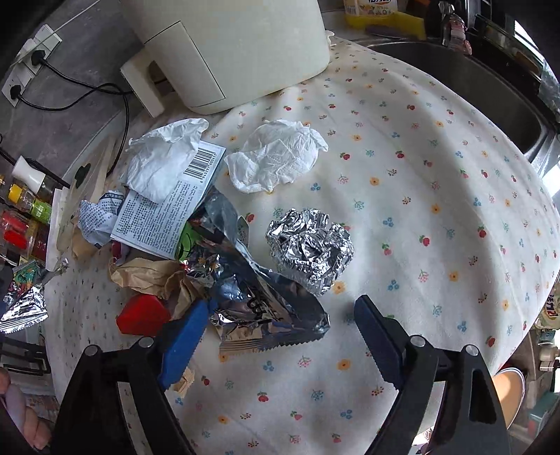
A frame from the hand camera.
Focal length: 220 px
Can you tell if the point at 254,244 is more than 40 cm away from the camera? Yes or no? no
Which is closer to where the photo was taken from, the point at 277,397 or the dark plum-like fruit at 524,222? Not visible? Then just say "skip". skip
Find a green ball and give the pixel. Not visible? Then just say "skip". skip
Where in the image can you see a crumpled foil ball? Not visible? Then just say "skip". 309,252
